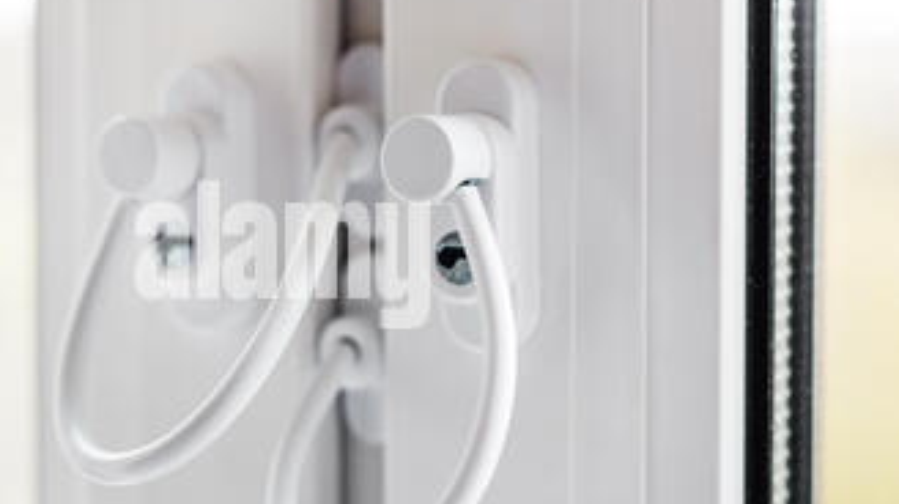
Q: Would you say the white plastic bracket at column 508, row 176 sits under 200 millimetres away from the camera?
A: No
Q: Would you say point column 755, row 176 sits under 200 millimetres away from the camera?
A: No
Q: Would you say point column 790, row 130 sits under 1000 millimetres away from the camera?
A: Yes
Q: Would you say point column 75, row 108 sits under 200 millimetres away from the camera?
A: No
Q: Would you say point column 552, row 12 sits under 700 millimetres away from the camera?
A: Yes
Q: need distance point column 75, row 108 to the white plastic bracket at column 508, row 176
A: 104 millimetres
